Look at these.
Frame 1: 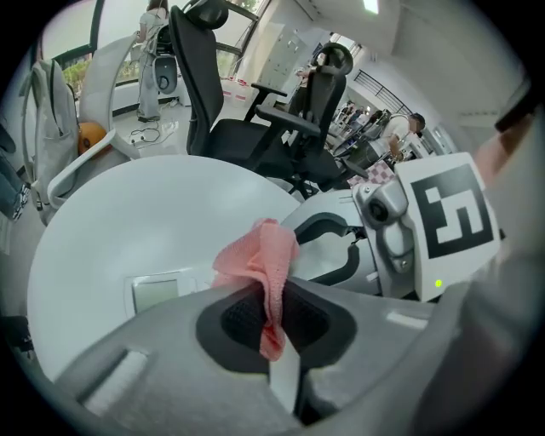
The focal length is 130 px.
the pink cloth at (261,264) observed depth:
3.6 in.
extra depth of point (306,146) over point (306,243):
20.5 in.
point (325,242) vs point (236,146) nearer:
Point (325,242).
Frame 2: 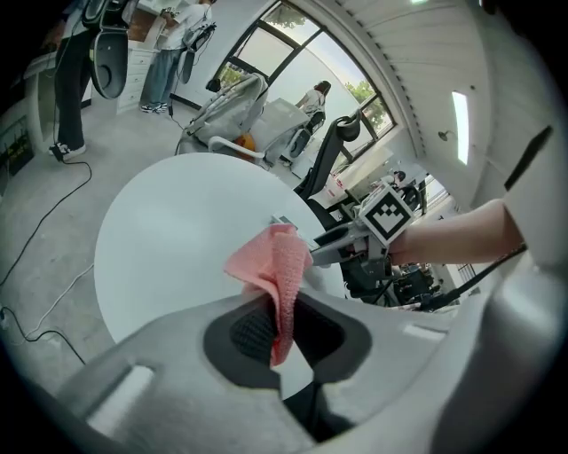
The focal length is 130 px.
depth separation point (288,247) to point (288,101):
24.1 in.
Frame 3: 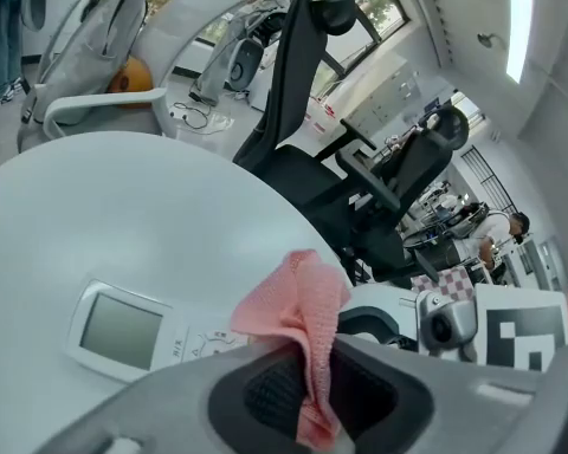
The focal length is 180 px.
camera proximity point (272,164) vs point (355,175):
Point (355,175).
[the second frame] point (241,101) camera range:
19.3 in.
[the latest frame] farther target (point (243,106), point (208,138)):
Point (243,106).
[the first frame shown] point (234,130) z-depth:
26.1 in.
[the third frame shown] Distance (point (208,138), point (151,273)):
60.6 in.
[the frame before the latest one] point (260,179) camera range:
13.6 in.
